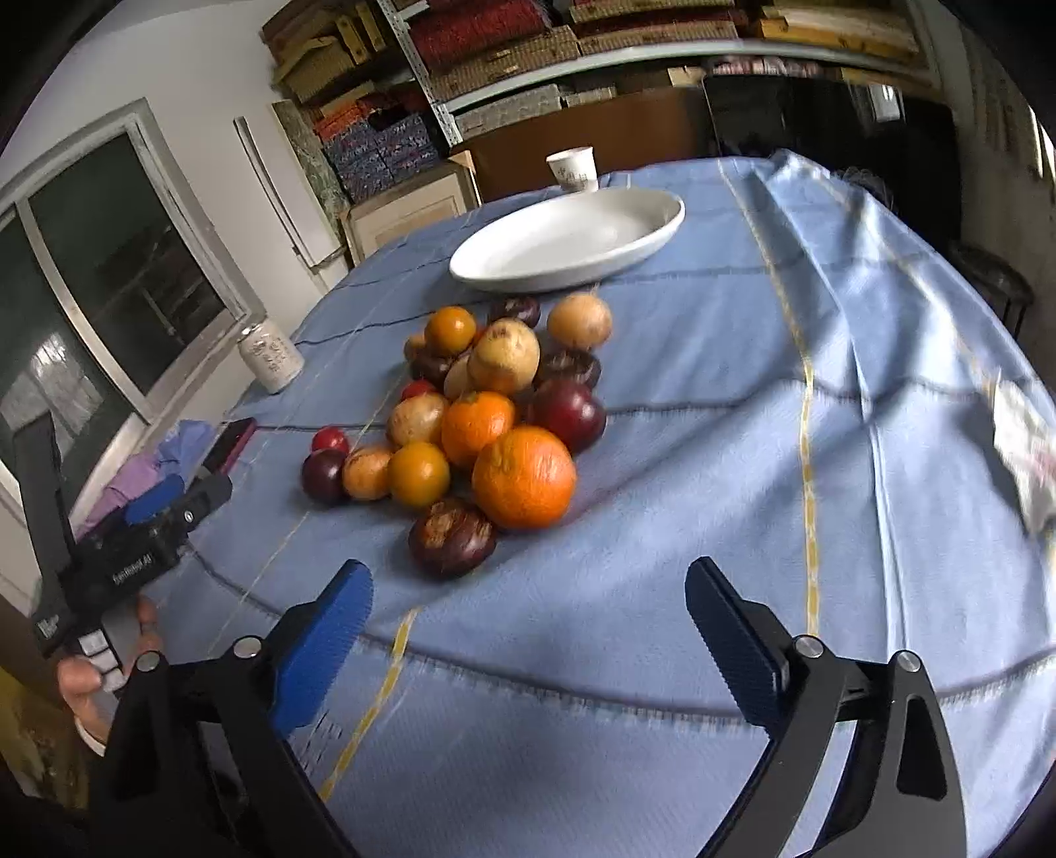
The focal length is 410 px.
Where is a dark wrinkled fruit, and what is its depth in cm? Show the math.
Pixel: (453, 537)
Edges: (422, 567), (480, 510)
Apparent size = √((480 - 422)² + (567 - 510)²) = 81 px
Physical size ≈ 3.8 cm
Distance = focal length · physical size / apparent size = 410 · 3.8 / 81 = 19.2 cm
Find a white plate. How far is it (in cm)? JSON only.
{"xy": [569, 239], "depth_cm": 43.0}
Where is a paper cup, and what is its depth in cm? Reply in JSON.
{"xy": [573, 168], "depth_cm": 49.6}
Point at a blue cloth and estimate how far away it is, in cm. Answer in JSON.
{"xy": [559, 710], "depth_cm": 12.3}
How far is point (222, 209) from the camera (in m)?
0.98
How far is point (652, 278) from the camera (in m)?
0.32
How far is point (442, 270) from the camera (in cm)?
51.3
